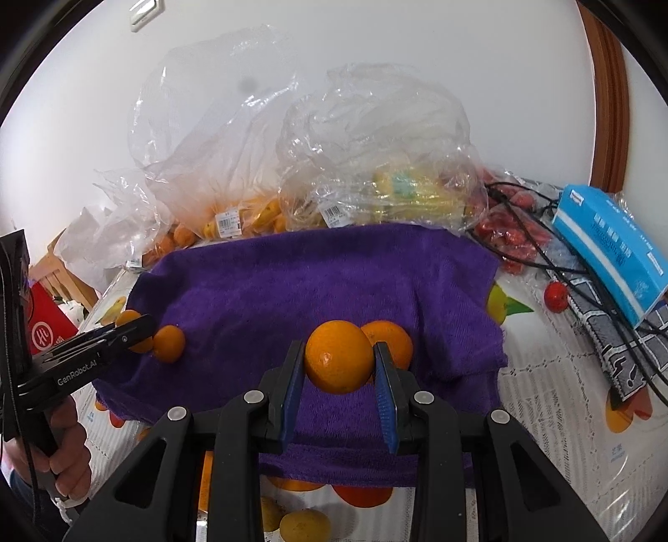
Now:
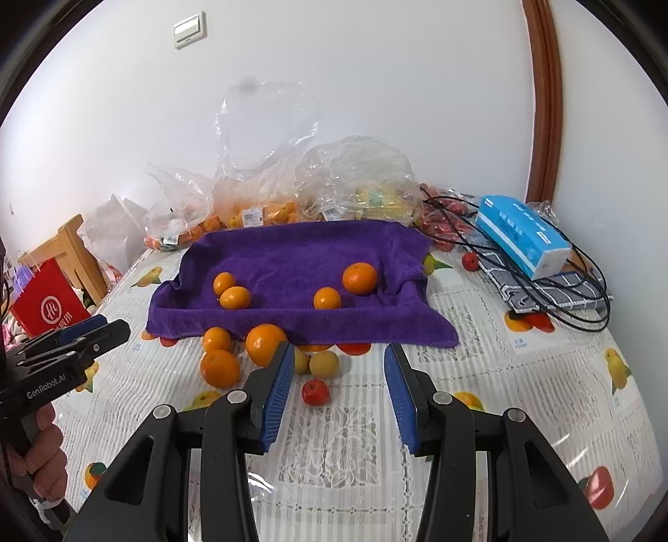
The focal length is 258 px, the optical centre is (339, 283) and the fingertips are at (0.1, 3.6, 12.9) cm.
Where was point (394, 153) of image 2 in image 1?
[433, 105]
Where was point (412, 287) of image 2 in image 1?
[481, 385]
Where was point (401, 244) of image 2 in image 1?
[453, 275]
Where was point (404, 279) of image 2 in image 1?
[467, 371]
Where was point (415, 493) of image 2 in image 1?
out of view
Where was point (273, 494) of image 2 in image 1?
out of view
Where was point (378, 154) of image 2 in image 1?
[404, 111]
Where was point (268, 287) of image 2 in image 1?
[231, 351]
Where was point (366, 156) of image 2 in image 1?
[385, 118]
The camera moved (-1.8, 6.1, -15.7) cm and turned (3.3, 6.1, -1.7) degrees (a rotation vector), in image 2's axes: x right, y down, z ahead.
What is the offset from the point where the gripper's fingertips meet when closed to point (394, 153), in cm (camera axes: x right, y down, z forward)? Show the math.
Same point in image 1: (433, 105)
Lens distortion: too large to triangulate
Depth ≈ 28.3 cm
Right of the camera ≈ 6.8 cm
Down from the camera ≈ -16.1 cm
From the fingertips = (right, down, depth) - fingertips = (6.8, -16.1, 28.3) - (0.1, 3.6, 12.9) = (6.7, -19.7, 15.4) cm
Would closing now pinch that exact spot? no
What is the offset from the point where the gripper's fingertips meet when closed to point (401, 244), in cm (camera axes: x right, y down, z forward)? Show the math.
Same point in image 1: (453, 275)
Lens distortion: small
With the camera's turn undone = (453, 275) rotated by (-3.3, -6.1, 1.7) degrees = (422, 293)
Parallax in y = 293 - 244 = 49 px
Pixels from centre = 293 - 283 = 10 px
Depth = (focal length × move down - pixels from centre × move ahead) / parallax = (258 × 6.1 - 10 × (-15.7)) / 49 = (1573.8 - (-157)) / 49 = 1730.8 / 49 = 35.3 cm
Right of the camera ≈ 8.8 cm
Down from the camera ≈ -5.6 cm
From the fingertips = (right, down, depth) - fingertips = (8.8, -5.6, 35.3) - (0.1, 3.6, 12.9) = (8.7, -9.2, 22.4) cm
Would closing now pinch that exact spot? no
